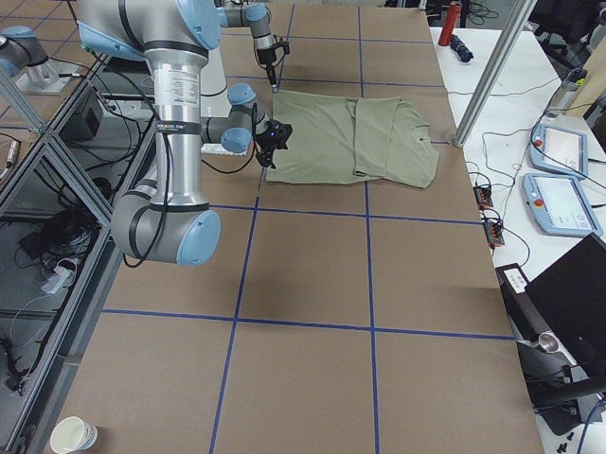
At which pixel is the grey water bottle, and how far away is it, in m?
(566, 91), 1.594 m
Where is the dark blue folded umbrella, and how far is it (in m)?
(457, 46), 2.018 m
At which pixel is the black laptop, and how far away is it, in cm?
(572, 291), 86.1 cm
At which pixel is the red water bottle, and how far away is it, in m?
(449, 26), 1.989 m
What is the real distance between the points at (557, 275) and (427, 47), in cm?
145.3
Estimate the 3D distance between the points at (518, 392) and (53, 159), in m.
1.98
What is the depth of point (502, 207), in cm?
138.5
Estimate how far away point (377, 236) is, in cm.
118.6
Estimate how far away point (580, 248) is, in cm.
81.2
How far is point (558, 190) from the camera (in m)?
1.41
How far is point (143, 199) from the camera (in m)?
0.76
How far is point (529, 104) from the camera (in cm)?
177.8
